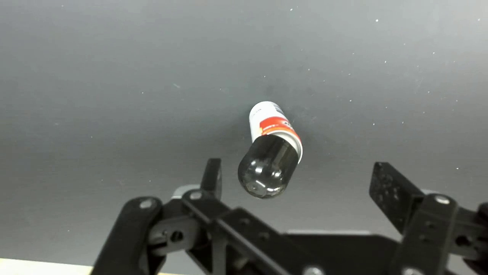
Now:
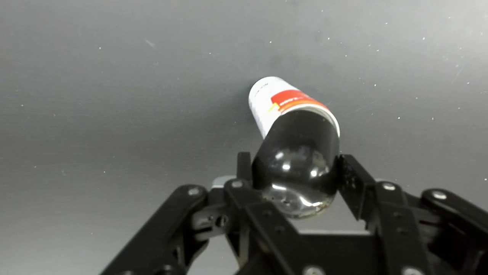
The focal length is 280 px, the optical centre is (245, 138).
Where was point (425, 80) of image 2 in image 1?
[391, 93]
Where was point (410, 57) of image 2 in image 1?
[376, 77]
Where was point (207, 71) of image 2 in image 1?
[219, 101]
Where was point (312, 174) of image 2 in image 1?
[280, 177]
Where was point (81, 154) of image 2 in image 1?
[132, 168]
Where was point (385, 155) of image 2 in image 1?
[366, 154]
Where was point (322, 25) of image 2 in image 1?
[303, 60]
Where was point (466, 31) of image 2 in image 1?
[420, 53]
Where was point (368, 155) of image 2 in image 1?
[352, 155]
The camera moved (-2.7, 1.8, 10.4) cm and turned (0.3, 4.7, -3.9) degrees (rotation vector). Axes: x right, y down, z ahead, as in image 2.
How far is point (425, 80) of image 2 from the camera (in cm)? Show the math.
Same point in image 1: (391, 93)
Lens distortion: small
With the camera's turn undone = (391, 93) rotated by (-0.3, -4.7, 3.9) degrees = (365, 105)
Disparity in x = 365 - 425 = -60 px
Pixels from centre = 365 - 245 = 120 px
Depth = (focal length · move right - pixels from centre · move ahead) / disparity = (280 · (-2.7) - 120 · 10.4) / (-60) = (-756 - 1248) / (-60) = -2004 / (-60) = 33.4 cm
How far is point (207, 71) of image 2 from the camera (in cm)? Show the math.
Same point in image 1: (219, 101)
Lens distortion: small
With the camera's turn undone = (219, 101) rotated by (-0.3, -4.7, 3.9) degrees = (198, 100)
Disparity in y = 100 - 71 = 29 px
Pixels from centre = 100 - 138 = -38 px
Depth = (focal length · move down - pixels from centre · move ahead) / disparity = (280 · 1.8 - (-38) · 10.4) / 29 = (504 - (-395.2)) / 29 = 899.2 / 29 = 31.0 cm
